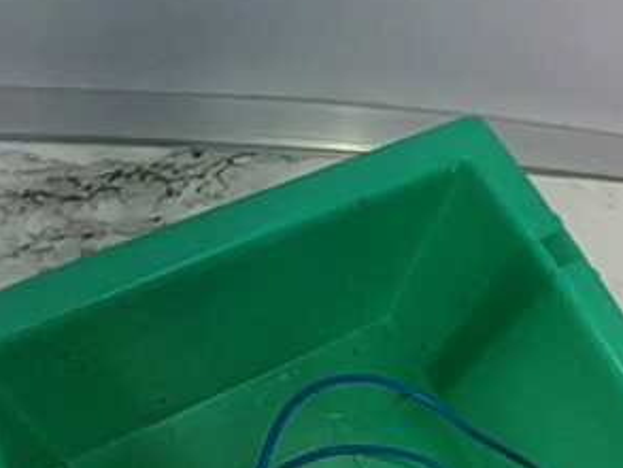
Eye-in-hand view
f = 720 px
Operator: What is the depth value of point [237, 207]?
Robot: About 0.129 m.
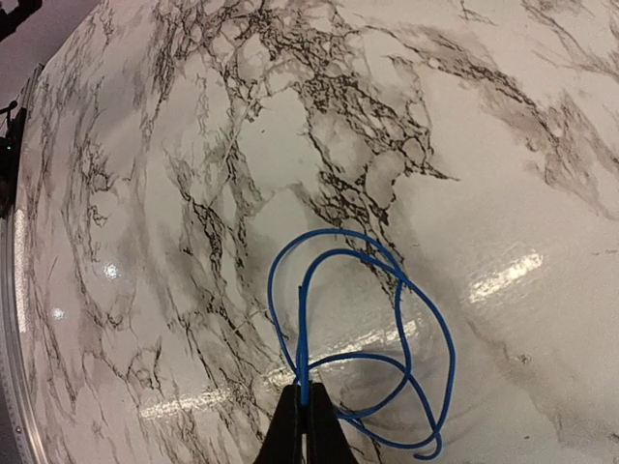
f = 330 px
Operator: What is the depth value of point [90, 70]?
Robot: About 0.299 m.
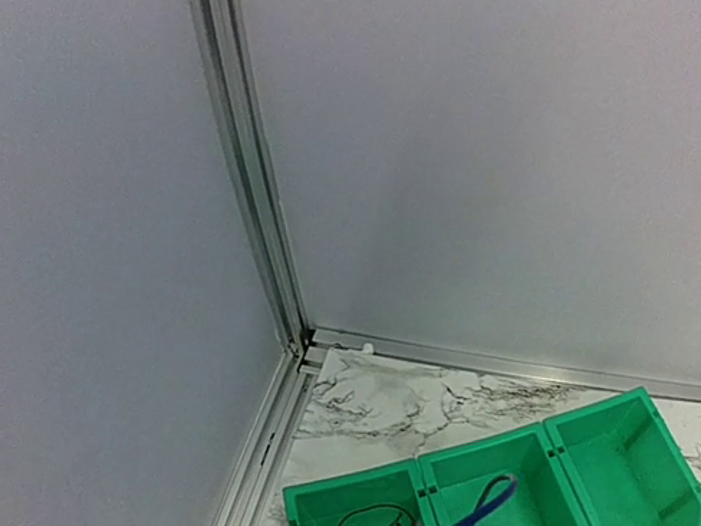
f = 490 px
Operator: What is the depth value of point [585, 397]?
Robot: About 0.498 m.
